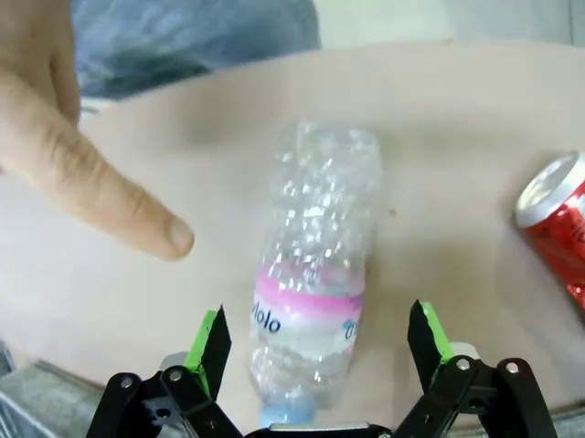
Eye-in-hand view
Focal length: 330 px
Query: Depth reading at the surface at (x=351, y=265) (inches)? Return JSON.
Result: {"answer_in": 5.6}
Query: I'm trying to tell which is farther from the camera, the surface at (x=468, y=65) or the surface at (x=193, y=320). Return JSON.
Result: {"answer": "surface at (x=193, y=320)"}
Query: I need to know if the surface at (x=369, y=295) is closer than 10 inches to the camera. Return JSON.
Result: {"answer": true}
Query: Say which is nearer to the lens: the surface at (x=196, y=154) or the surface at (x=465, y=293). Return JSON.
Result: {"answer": "surface at (x=465, y=293)"}
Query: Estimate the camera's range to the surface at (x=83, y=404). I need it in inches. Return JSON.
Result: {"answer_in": 9.2}
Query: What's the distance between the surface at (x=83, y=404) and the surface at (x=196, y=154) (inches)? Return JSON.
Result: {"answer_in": 9.7}
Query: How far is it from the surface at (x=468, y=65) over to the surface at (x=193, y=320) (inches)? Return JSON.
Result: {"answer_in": 9.3}
